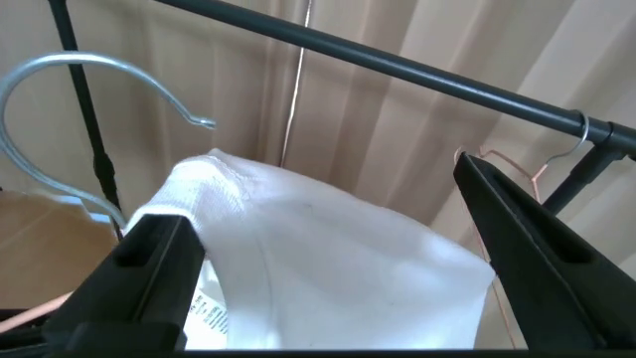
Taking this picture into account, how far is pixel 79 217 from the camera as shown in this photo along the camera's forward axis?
139.6 centimetres

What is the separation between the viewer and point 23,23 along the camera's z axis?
2.600 feet

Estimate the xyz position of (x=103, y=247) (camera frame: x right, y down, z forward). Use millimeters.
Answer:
(-866, 274, 1320)

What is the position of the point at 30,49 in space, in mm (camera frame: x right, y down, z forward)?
(-745, -347, 839)

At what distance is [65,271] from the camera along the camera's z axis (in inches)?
47.63

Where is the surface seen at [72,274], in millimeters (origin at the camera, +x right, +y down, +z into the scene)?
(-913, 356, 1206)

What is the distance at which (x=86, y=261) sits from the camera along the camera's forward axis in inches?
49.67

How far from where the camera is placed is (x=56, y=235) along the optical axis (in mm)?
1308

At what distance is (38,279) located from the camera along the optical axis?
3.829ft

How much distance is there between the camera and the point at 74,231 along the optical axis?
1.34 m

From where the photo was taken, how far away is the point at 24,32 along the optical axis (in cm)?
80.9

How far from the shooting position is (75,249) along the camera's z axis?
1.28m
